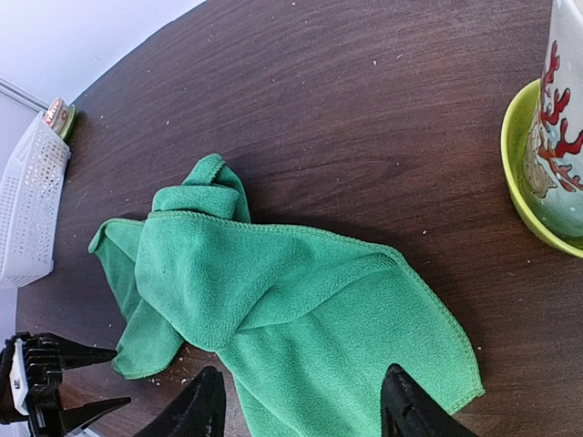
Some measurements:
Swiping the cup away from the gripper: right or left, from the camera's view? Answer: Right
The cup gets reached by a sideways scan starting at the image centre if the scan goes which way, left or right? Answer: Right
